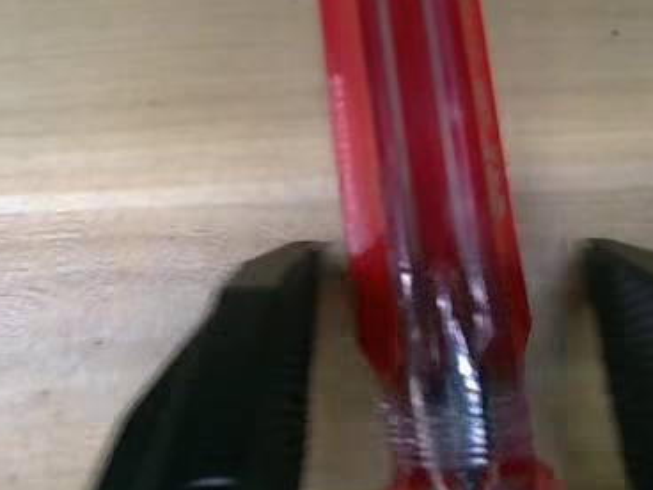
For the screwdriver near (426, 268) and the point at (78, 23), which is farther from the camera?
the point at (78, 23)
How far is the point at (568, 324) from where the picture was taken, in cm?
roughly 10.2 centimeters
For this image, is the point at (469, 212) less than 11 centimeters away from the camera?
yes
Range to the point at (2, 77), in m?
roughly 0.117 meters
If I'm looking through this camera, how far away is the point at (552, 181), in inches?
roughly 4.1 inches
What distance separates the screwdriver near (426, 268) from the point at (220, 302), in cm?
roughly 2.6 centimeters
